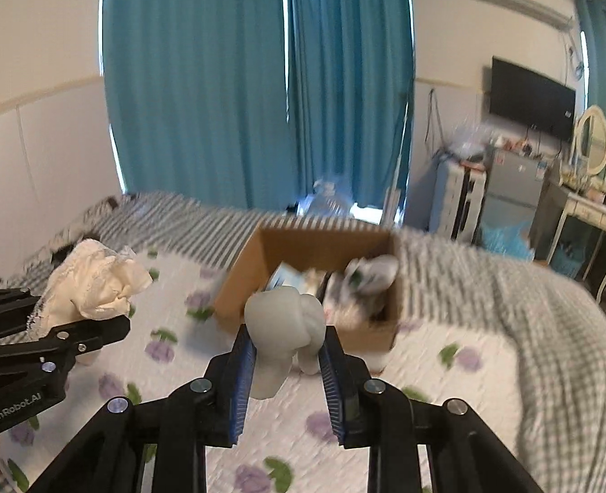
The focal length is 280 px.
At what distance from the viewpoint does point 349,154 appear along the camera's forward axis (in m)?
2.083

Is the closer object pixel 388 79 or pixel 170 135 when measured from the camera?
pixel 170 135

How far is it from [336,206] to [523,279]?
122.7 centimetres

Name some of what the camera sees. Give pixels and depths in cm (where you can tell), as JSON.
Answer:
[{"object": "small fridge", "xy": [509, 192], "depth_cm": 132.3}, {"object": "cardboard box", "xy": [242, 278], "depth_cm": 38.9}, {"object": "white soft tooth-shaped toy", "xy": [283, 324], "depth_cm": 11.1}, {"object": "grey checked blanket", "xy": [559, 310]}]

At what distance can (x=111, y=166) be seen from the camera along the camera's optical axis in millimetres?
765

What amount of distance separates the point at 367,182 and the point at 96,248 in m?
2.158

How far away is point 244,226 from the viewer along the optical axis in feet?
2.126

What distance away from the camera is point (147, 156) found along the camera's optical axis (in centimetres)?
96.9

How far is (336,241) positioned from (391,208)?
166.9cm

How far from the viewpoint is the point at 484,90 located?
1.387 meters

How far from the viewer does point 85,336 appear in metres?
0.106

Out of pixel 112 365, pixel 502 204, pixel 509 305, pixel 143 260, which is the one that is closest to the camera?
pixel 112 365

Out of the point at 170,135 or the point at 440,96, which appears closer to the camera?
the point at 170,135

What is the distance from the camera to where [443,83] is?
1504 mm

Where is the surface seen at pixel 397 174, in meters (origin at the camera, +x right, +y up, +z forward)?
(0.707, 0.537, 1.956)

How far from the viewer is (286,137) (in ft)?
6.655

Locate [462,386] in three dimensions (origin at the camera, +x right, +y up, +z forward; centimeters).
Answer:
(22.0, -18.4, 29.8)

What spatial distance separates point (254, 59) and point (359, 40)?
82.4 centimetres
